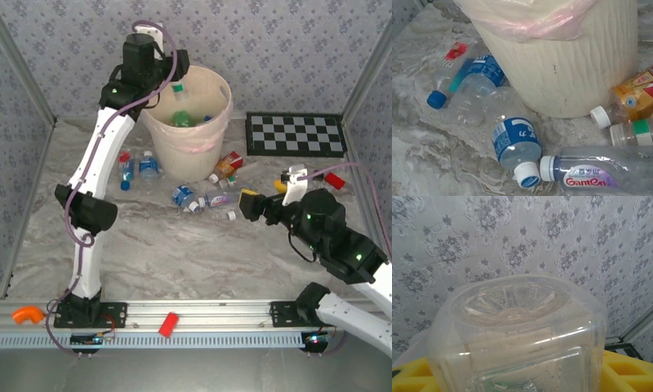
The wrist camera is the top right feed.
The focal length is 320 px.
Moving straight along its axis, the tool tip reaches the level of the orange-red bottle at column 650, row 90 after 300 mm.
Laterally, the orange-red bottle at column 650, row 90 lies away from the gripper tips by 167 mm to the right.
